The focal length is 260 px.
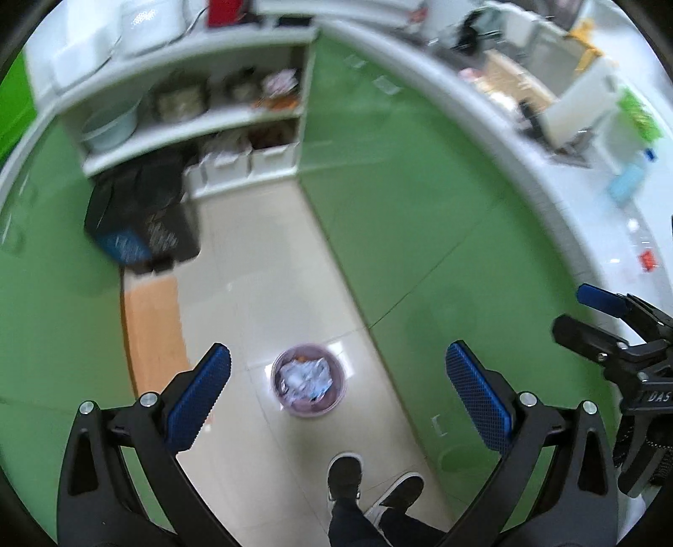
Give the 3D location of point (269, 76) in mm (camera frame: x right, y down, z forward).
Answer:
(-252, -746, 749)

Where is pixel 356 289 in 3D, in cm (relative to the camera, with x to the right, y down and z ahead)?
(7.8, 6.1, 93.8)

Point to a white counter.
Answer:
(588, 198)

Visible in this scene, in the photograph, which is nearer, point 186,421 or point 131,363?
point 186,421

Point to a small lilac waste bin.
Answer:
[308, 386]

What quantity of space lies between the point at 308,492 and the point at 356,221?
946 mm

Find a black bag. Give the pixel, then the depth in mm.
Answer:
[143,219], 654 mm

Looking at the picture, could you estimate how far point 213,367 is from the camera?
0.09 m

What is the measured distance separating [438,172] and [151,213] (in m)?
0.81

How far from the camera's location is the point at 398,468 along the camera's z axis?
0.74 metres

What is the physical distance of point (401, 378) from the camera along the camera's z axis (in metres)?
0.80

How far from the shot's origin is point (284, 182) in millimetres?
1222

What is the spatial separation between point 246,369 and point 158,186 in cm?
70.2

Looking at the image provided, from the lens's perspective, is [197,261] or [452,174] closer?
[452,174]

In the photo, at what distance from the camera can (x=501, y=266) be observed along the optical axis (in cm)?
33.5

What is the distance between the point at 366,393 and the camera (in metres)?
0.86

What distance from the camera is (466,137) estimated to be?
1.019ft

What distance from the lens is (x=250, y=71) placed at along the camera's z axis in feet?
2.58

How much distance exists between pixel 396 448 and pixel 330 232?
881 millimetres

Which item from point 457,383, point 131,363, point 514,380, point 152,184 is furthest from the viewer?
point 131,363
